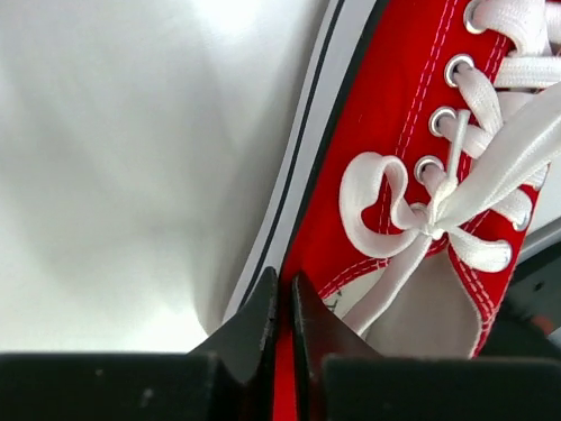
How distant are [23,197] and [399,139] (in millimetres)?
116

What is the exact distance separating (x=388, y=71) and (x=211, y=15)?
0.189ft

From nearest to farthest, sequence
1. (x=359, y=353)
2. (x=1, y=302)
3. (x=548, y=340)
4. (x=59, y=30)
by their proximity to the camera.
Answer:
(x=359, y=353)
(x=59, y=30)
(x=1, y=302)
(x=548, y=340)

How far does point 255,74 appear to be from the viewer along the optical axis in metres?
0.153

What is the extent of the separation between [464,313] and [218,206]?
94mm

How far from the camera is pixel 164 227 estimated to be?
0.529ft

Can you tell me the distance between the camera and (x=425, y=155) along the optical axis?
13.0 centimetres

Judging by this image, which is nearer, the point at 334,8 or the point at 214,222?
the point at 334,8

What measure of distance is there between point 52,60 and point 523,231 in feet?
0.483

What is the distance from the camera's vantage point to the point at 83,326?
0.164m

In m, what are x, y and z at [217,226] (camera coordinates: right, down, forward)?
(-0.024, 0.006, 0.170)

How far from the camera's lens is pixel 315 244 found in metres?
0.133

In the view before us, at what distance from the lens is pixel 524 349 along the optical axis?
222 mm

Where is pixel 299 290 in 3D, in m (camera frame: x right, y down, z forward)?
(0.005, 0.022, 0.121)

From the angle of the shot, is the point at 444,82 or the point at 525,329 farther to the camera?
the point at 525,329

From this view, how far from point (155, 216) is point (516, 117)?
117 mm

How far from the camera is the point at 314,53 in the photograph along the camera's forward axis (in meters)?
0.153

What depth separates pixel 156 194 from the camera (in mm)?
155

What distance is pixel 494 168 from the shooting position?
113mm

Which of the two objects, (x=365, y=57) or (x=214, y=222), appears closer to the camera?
(x=365, y=57)

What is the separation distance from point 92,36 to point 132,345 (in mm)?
114

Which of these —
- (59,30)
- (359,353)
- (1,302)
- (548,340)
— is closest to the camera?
(359,353)

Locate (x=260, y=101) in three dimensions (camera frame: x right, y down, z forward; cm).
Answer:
(-0.7, -3.8, 15.7)
